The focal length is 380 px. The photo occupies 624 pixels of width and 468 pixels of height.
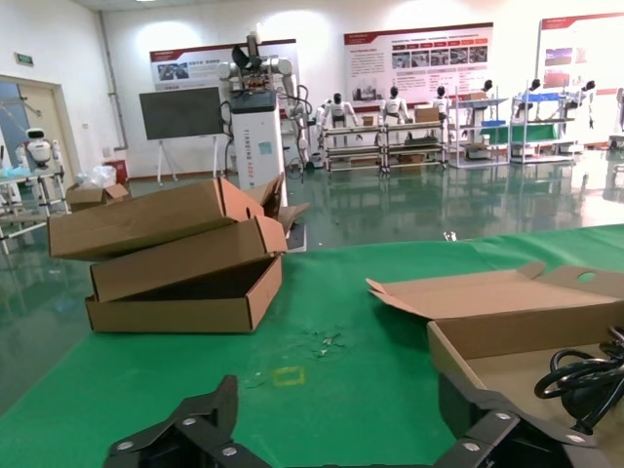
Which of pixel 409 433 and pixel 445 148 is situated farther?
pixel 445 148

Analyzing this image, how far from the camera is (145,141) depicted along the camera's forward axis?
6.669 meters

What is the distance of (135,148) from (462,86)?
18.701ft

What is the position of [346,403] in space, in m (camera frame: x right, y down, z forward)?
(0.038, 0.174, 0.388)

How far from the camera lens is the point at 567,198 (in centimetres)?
400.2

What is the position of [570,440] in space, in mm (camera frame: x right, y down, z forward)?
(78, 62, 112)

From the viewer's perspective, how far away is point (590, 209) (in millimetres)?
3607

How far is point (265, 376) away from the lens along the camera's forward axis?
1.438ft

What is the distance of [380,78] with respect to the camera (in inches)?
249.24

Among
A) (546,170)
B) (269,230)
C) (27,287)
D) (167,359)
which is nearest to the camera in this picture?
(167,359)

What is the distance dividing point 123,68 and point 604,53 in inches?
304.18

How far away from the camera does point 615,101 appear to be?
235.26 inches

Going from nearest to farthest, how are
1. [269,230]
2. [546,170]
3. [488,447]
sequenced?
[488,447], [269,230], [546,170]

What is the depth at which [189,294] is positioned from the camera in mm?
624

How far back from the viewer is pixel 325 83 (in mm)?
6368

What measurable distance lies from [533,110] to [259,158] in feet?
15.965

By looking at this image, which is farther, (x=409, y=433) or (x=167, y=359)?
(x=167, y=359)

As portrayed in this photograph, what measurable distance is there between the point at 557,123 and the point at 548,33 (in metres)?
1.585

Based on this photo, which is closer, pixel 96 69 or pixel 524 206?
pixel 524 206

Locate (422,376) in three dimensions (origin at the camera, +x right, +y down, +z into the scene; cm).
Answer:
(12.4, 15.8, 41.6)

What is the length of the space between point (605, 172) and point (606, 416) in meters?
5.868

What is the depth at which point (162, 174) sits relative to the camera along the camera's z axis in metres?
6.648

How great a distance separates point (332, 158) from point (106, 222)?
5.579 metres
